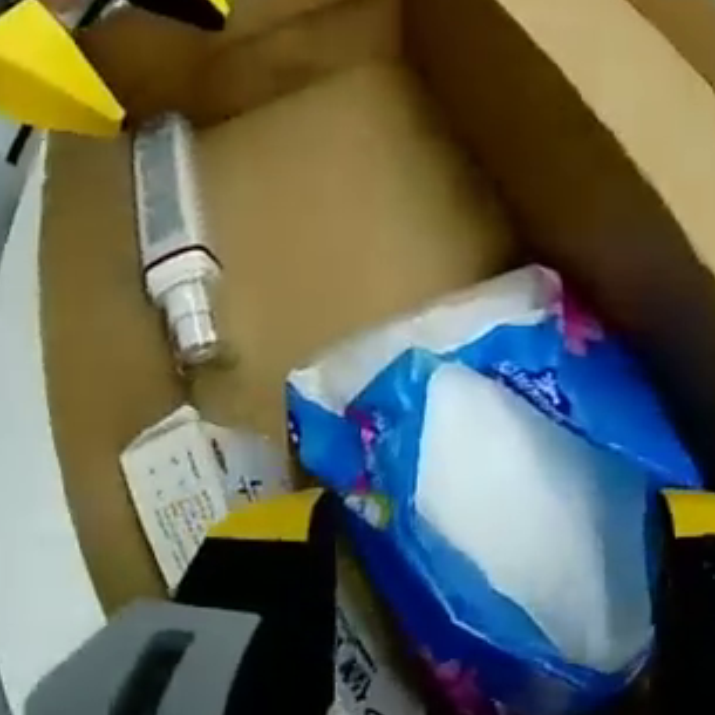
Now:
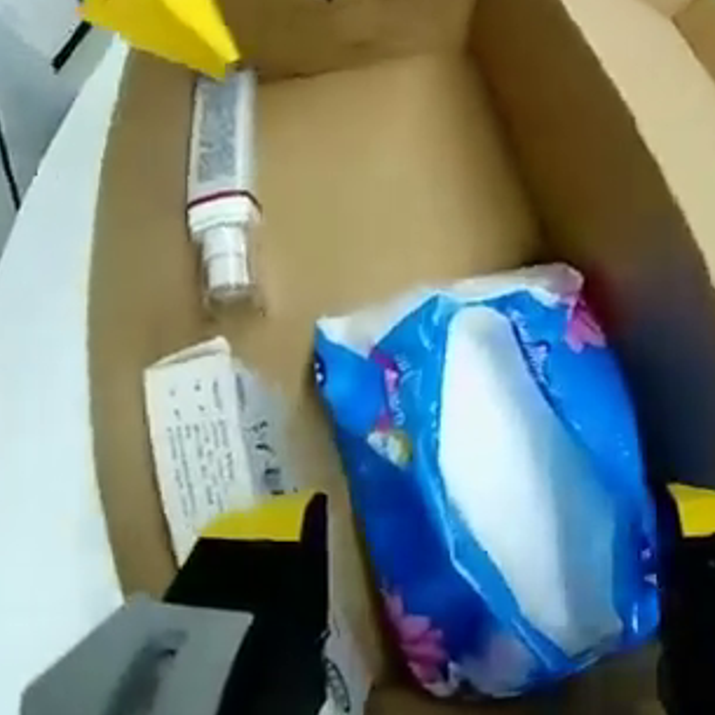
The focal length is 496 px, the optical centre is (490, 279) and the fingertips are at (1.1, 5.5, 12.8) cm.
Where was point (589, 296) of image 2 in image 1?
[577, 290]
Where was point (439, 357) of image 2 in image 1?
[418, 409]
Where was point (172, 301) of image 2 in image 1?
[142, 371]
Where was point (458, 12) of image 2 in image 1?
[384, 17]
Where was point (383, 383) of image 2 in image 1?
[359, 442]
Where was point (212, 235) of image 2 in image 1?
[172, 296]
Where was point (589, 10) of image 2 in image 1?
out of view
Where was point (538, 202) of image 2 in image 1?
[505, 198]
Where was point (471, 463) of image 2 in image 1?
[471, 507]
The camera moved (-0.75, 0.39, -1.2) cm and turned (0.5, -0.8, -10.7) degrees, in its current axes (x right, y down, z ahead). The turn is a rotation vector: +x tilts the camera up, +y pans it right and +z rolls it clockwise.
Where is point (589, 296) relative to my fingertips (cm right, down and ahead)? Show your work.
Match in image 1: (577, 290)
Lens distortion: too large to triangulate
Estimated depth ≈ 18.0 cm
Right of the camera = (x - centre x) * depth / focal length = (589 - 490) * 18.0 / 496 = 3.6 cm
Down from the camera = (y - centre y) * depth / focal length = (296 - 279) * 18.0 / 496 = 0.6 cm
Offset = (right, down, depth) - fingertips = (3.6, 0.6, 18.0) - (1.1, 5.5, 12.8) = (2.5, -4.9, 5.2) cm
Between the fingers? no
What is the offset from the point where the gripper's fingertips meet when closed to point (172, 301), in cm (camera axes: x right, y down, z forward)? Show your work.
Match in image 1: (142, 371)
Lens distortion: too large to triangulate
Estimated depth ≈ 14.4 cm
Right of the camera ≈ -10.8 cm
Down from the camera ≈ 0.7 cm
Offset = (right, down, depth) - fingertips = (-10.8, 0.7, 14.4) - (1.1, 5.5, 12.8) = (-11.9, -4.8, 1.6) cm
Between the fingers? no
